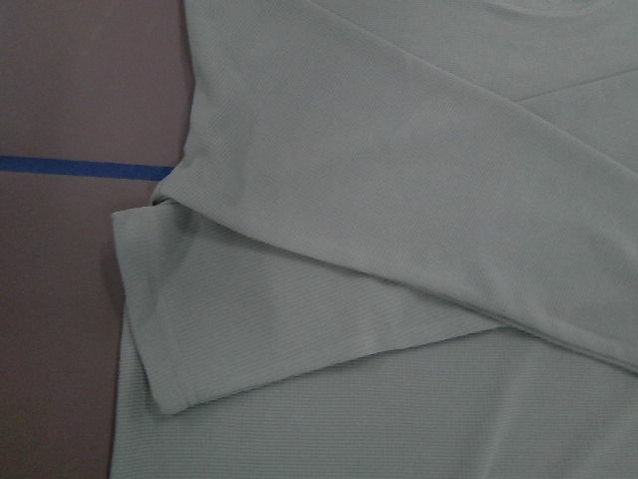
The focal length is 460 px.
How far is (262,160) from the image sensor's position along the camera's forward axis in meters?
0.31

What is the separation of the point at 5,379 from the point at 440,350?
0.839 feet

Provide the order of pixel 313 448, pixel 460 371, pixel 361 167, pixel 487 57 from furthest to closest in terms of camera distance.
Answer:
pixel 487 57
pixel 361 167
pixel 460 371
pixel 313 448

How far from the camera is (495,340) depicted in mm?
298

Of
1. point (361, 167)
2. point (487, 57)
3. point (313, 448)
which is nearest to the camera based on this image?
point (313, 448)

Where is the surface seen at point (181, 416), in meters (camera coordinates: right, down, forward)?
(-0.079, 0.100, 0.267)

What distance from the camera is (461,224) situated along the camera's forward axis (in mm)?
310

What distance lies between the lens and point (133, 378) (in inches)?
10.45

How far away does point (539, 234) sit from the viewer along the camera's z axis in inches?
12.43

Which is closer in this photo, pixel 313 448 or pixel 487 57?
pixel 313 448

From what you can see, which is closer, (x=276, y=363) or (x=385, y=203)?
(x=276, y=363)

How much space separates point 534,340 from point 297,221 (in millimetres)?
172

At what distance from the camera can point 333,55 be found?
0.33 m

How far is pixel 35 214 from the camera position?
0.927ft

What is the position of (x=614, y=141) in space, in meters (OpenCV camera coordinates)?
(0.216, -0.074, 0.339)

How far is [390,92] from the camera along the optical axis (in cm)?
32.6

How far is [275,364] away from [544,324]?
6.89 inches

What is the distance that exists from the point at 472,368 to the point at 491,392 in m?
0.02

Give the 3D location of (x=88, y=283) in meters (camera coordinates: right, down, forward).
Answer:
(-0.138, 0.025, 0.277)

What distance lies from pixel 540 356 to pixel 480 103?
0.18 metres

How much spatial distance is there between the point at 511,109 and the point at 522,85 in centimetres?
2.3

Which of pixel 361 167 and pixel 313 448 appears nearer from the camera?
pixel 313 448

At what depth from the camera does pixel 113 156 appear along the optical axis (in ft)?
0.97
